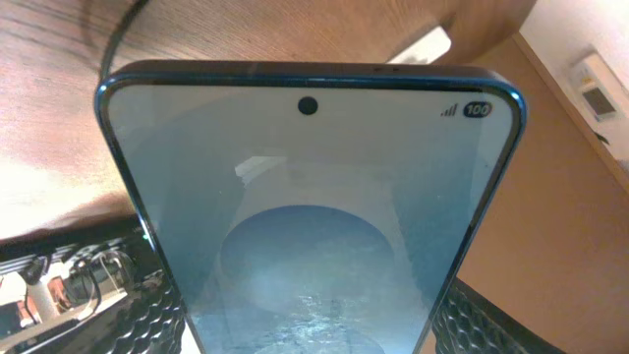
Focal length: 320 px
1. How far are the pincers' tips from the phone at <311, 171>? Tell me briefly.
About 46 mm straight-line.
